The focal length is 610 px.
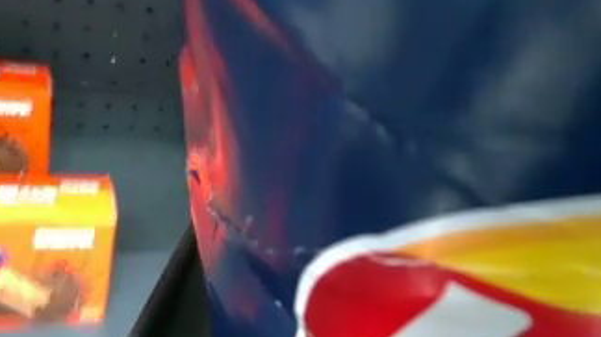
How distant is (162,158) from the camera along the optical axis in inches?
22.48

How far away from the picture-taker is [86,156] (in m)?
0.537

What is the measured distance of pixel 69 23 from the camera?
501 mm

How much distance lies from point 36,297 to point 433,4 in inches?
15.53

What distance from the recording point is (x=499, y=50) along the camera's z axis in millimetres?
37

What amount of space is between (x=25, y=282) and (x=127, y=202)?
15.1 centimetres

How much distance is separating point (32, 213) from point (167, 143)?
0.245 m

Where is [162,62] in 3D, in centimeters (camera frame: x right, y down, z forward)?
(-12.2, -9.2, 54.7)

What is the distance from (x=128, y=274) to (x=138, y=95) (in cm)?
18.1

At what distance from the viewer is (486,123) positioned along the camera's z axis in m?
0.040

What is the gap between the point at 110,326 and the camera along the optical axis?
41.1 centimetres

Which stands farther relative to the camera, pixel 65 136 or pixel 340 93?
pixel 65 136

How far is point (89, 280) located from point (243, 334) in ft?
1.145

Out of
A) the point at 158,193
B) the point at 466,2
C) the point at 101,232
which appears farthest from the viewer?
the point at 158,193

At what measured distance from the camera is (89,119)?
549 mm

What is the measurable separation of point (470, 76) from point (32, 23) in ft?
1.693

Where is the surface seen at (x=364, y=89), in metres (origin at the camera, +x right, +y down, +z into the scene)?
(0.004, -0.005, 0.042)

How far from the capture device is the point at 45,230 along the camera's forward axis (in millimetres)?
352

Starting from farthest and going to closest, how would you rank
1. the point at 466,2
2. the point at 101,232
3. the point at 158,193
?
1. the point at 158,193
2. the point at 101,232
3. the point at 466,2

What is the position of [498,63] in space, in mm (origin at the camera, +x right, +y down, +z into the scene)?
(12, -6, 38)

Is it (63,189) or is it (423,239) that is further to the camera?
(63,189)

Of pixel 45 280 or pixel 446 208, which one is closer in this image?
pixel 446 208

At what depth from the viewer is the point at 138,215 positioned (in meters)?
0.504
